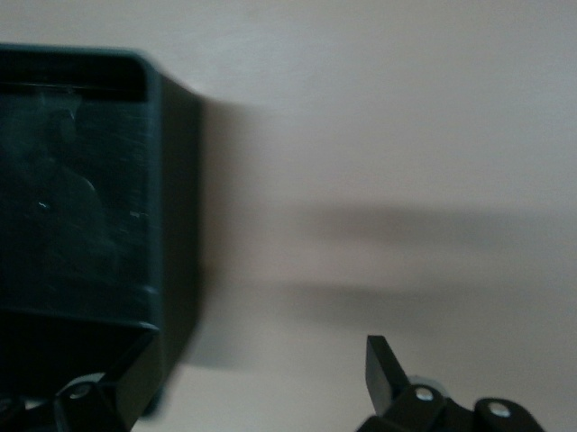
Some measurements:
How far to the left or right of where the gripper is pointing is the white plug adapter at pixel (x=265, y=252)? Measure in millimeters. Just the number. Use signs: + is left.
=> Not in view.
Locate the box and estimate the distance from the camera (millimeters).
=> (x=81, y=179), 313 millimetres
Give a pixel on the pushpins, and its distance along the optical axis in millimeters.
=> Not in frame.
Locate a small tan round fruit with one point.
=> No small tan round fruit in view.
